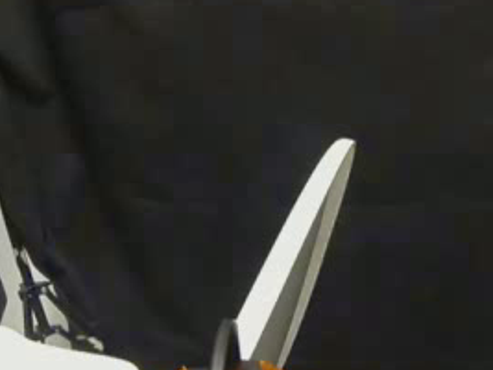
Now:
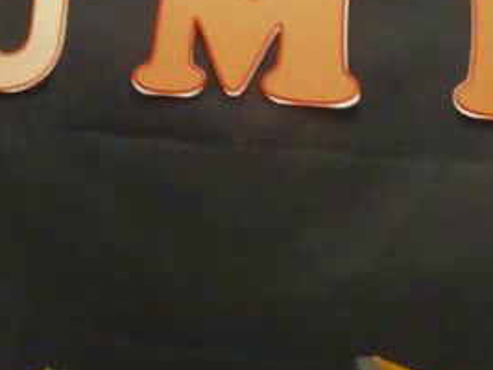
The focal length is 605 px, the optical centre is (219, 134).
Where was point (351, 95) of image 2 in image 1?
out of view
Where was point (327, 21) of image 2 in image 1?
out of view
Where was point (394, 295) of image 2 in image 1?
out of view
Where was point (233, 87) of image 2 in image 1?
out of view
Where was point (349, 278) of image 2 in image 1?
out of view
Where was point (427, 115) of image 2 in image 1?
out of view
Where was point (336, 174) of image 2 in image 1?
out of view
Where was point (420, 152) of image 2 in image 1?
out of view
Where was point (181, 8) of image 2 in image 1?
out of view
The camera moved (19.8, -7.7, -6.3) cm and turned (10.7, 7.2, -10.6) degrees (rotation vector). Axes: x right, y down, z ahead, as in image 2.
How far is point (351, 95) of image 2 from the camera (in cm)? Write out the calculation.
Match in image 1: out of view, so can't triangulate
Depth: about 94.4 cm
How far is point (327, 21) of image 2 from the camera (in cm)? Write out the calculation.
Match in image 1: out of view, so can't triangulate
Depth: about 96.0 cm
